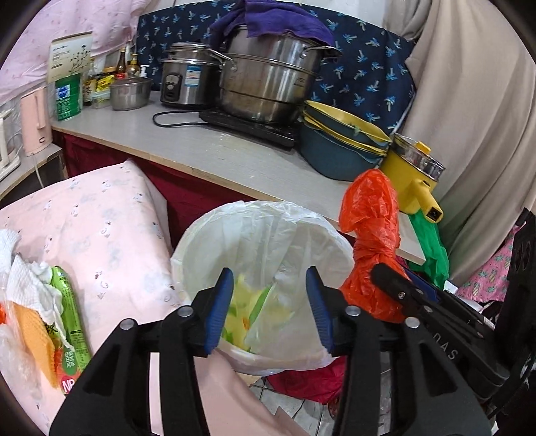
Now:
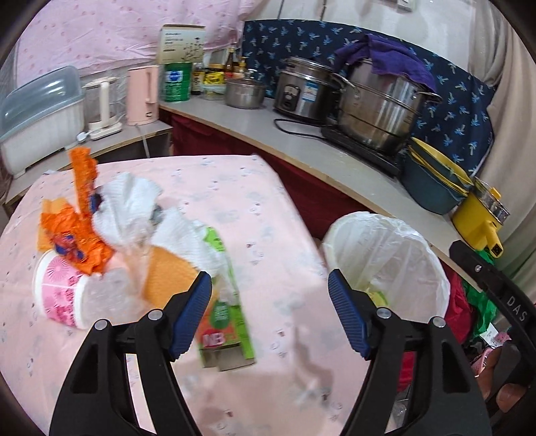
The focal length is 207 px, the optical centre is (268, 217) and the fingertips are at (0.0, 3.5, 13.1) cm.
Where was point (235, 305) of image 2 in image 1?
[76, 350]
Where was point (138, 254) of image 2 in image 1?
[6, 310]
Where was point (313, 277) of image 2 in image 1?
[159, 305]
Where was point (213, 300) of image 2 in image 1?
[61, 346]
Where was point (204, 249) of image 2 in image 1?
[40, 296]
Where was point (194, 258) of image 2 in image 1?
[37, 307]
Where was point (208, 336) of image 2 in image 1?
[65, 383]
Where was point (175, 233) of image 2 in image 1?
[19, 283]
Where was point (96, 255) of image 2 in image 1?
out of view
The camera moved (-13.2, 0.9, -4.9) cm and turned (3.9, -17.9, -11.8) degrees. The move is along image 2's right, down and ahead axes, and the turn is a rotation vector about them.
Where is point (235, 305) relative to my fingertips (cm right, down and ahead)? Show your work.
In image 1: (76, 350)
Lens distortion: too large to triangulate
Estimated depth ≈ 19.0 cm
Right of the camera ≈ -3.3 cm
Down from the camera ≈ 8.7 cm
Offset = (right, down, depth) - fingertips = (-3.3, 8.7, 19.0) - (0.0, 3.5, 13.1) = (-3.3, 5.2, 5.9) cm
Is that point where the fingertips would close? no
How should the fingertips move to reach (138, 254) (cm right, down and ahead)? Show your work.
In image 1: (6, 310)
Lens distortion: too large to triangulate
Estimated depth ≈ 18.6 cm
Right of the camera ≈ -13.9 cm
Down from the camera ≈ 4.0 cm
Offset = (right, down, depth) - fingertips = (-13.9, 4.0, 18.6) - (0.0, 3.5, 13.1) = (-13.9, 0.5, 5.5) cm
Is that point where the fingertips would close? no
